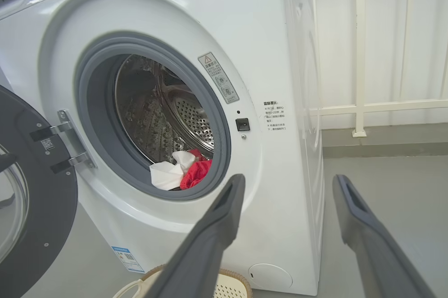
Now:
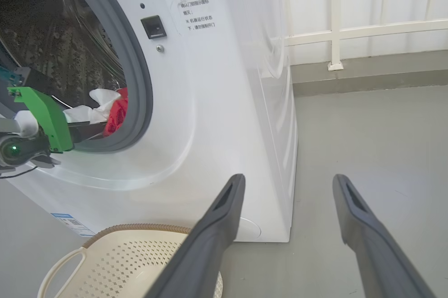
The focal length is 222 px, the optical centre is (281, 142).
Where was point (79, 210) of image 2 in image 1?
[139, 247]
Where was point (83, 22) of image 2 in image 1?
[165, 95]
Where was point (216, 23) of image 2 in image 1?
[286, 127]
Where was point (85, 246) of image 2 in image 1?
[143, 278]
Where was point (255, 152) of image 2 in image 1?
[299, 212]
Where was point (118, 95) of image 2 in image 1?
[194, 157]
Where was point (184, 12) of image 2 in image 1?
[267, 120]
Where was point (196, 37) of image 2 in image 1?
[272, 134]
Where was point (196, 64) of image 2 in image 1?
[268, 149]
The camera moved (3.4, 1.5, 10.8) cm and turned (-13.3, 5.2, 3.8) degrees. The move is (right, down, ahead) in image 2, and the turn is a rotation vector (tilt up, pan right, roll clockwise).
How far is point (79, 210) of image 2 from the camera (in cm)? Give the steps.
In image 1: (139, 247)
Lens distortion: too large to triangulate
Depth ≈ 45.4 cm
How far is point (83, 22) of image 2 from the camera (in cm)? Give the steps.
In image 1: (165, 95)
Lens distortion: too large to triangulate
Depth ≈ 52.2 cm
